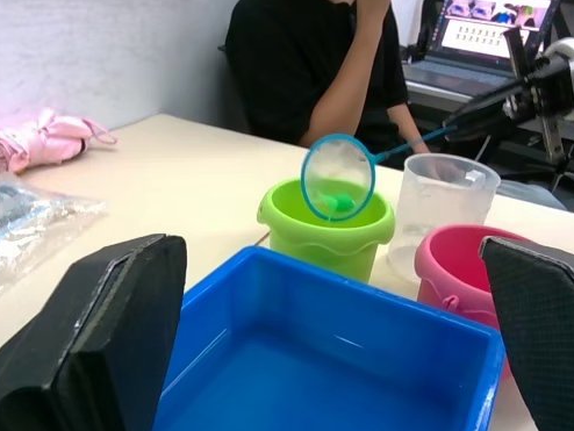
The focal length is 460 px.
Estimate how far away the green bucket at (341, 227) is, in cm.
38.6
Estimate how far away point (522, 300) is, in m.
0.08
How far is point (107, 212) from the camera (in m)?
0.54
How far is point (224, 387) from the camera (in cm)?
31.8
